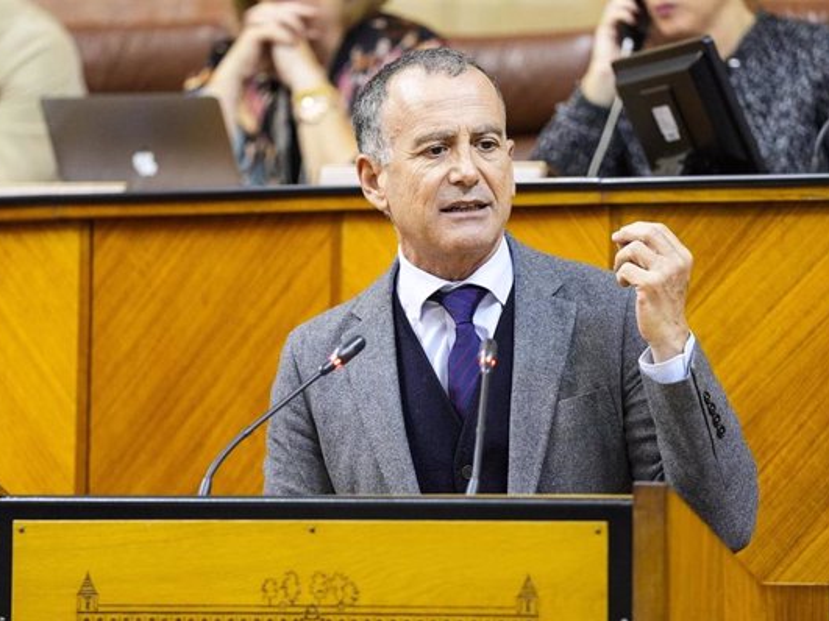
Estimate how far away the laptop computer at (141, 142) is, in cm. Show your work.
Edges: (50, 143), (230, 139)
Real size ~ 31.3 cm
Apparent size = sqrt((230 - 50)**2 + (143 - 139)**2) = 180 px
Focal length ~ 4140 px
Distance = focal length * real size / apparent size = 4140 * 31.3 / 180 = 719.9 cm
